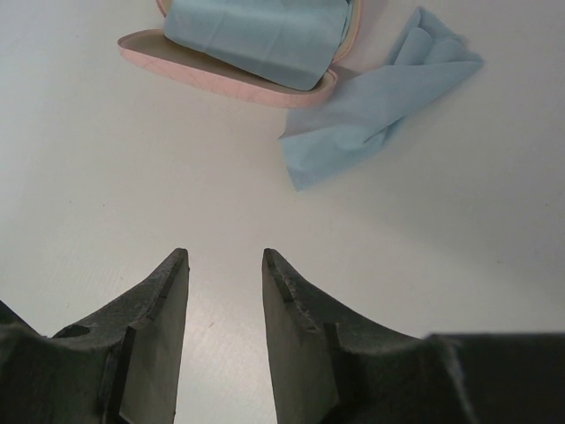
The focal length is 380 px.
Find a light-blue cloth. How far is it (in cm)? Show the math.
Location: (339, 132)
Opposite edges: (288, 168), (454, 34)
Size in the image = sqrt((454 - 288)^2 + (168 - 34)^2) = 213 px
Real size ≈ 12.8 cm
Depth = focal length * real size / size in the image = 380 * 12.8 / 213 = 22.8 cm
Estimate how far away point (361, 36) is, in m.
0.253
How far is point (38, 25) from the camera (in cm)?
37.0
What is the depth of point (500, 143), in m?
0.219
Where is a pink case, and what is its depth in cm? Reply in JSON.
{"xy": [172, 61], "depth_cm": 24.7}
